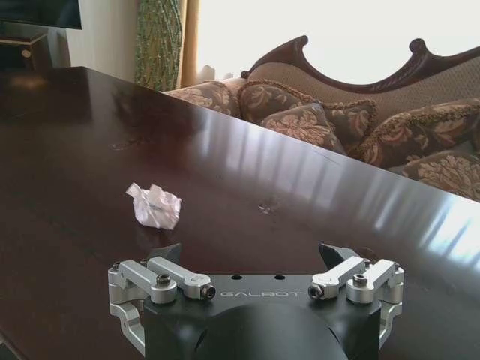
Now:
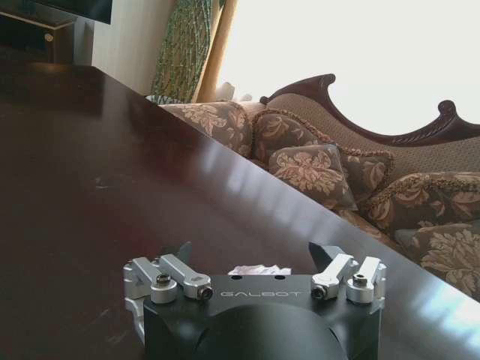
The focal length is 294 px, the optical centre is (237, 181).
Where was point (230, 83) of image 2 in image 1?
[210, 66]
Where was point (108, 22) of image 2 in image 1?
[79, 27]
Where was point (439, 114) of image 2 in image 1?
[411, 54]
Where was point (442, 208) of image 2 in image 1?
[425, 141]
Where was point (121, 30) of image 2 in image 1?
[94, 32]
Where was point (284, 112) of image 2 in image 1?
[265, 81]
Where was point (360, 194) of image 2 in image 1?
[349, 144]
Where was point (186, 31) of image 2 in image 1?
[156, 21]
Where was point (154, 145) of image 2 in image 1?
[152, 116]
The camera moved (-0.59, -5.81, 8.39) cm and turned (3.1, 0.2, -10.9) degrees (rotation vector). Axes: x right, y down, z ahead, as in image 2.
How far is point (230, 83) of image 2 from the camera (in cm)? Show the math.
In image 1: (210, 66)
Lens distortion: small
Without the rotation = (210, 66) rotated by (-3.1, -0.2, 10.9) degrees = (230, 81)
Disparity in y = 81 - 83 = -2 px, too small to triangulate
Depth ≈ 263.4 cm
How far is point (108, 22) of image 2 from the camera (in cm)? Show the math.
In image 1: (79, 27)
Lens distortion: small
Without the rotation = (79, 27) rotated by (-3.1, -0.2, 10.9) degrees = (112, 20)
Disparity in x = 112 - 108 = 4 px, too small to triangulate
Depth ≈ 198.5 cm
